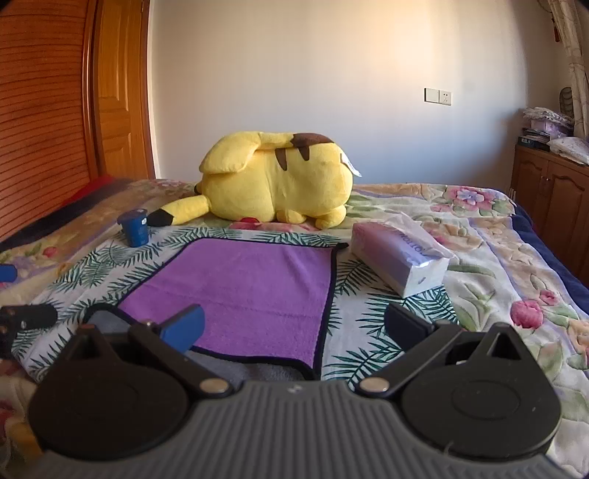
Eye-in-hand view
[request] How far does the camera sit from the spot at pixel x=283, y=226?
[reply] 61.3 centimeters
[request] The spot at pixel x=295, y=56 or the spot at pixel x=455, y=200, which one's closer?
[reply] The spot at pixel x=455, y=200
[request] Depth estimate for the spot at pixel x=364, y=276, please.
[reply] 40.4 centimeters
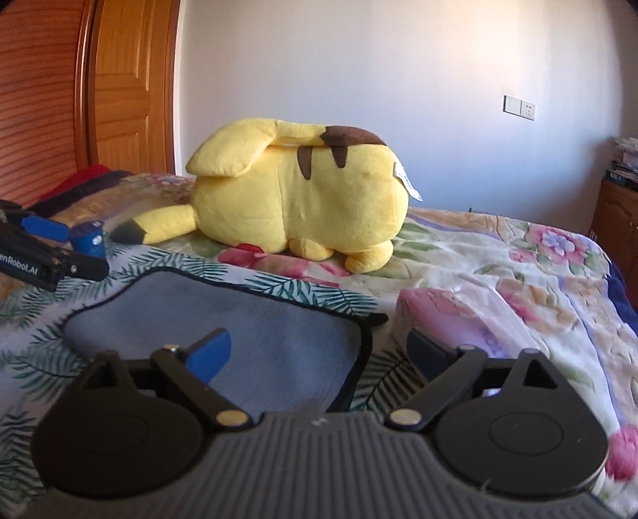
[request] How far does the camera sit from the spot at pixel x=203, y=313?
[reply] 28.9 centimeters
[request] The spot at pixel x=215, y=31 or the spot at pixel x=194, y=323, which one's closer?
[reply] The spot at pixel x=194, y=323
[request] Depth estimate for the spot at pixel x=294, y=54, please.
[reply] 120.4 centimeters
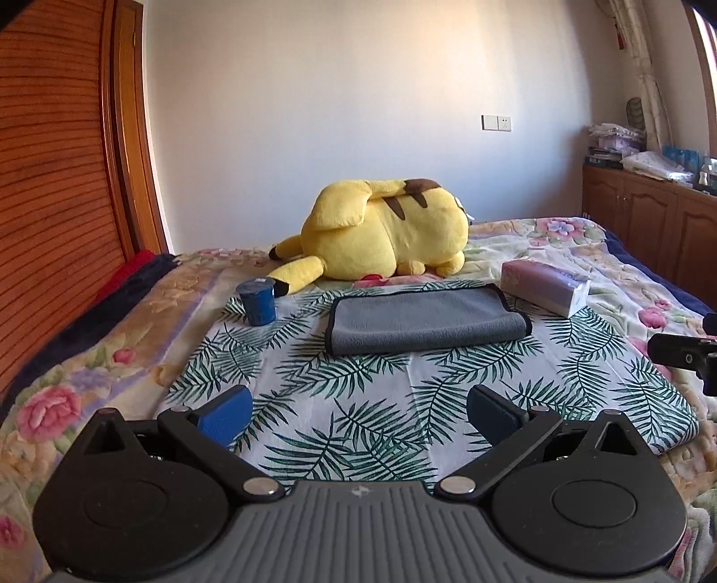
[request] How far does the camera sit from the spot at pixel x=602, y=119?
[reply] 134.8 centimeters
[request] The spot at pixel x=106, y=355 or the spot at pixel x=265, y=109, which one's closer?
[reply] The spot at pixel x=106, y=355
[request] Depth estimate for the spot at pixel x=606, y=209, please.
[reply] 137.8 centimeters
